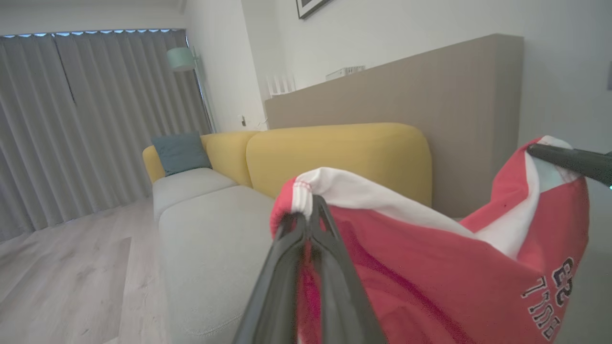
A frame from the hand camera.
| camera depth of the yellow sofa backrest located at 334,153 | 0.82m |
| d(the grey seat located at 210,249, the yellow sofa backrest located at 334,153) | 0.55m |
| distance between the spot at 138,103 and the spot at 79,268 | 2.24m |
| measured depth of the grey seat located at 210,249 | 0.80m |
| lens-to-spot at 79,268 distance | 1.55m |
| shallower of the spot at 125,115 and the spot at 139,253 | the spot at 139,253 |
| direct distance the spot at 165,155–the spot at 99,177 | 1.22m |
